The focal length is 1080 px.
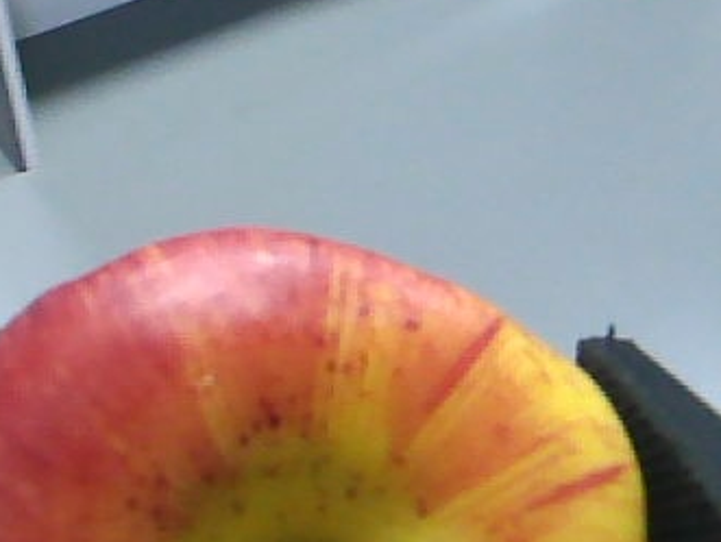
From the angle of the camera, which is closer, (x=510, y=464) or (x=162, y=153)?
(x=510, y=464)

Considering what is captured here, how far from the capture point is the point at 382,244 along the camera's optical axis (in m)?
1.554

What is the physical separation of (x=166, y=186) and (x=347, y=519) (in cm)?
155.1

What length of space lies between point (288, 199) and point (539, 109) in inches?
18.23

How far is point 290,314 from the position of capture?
9.7cm

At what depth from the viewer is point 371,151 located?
1686 mm

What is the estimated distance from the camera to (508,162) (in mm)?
1685

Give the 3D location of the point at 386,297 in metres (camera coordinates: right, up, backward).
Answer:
(0.002, -0.002, -0.100)

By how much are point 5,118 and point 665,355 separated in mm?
985

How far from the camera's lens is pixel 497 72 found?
72.23 inches

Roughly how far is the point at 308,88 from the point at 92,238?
46.8 centimetres

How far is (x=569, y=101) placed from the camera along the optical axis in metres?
1.794

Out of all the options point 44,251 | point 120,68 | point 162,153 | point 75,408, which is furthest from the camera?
point 120,68

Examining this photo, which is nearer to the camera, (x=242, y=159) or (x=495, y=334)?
(x=495, y=334)

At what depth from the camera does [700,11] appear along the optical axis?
1.984 metres

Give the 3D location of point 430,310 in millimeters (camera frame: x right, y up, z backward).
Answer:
(6, -4, -101)

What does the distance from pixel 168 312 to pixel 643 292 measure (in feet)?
4.862

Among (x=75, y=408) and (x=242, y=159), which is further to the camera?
(x=242, y=159)

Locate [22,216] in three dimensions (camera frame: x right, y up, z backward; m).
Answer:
(-0.495, 0.079, -1.556)

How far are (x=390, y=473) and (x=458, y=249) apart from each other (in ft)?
4.812

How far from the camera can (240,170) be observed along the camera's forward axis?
1641mm

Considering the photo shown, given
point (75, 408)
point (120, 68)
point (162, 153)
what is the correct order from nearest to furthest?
point (75, 408), point (162, 153), point (120, 68)

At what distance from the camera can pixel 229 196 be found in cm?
160.5
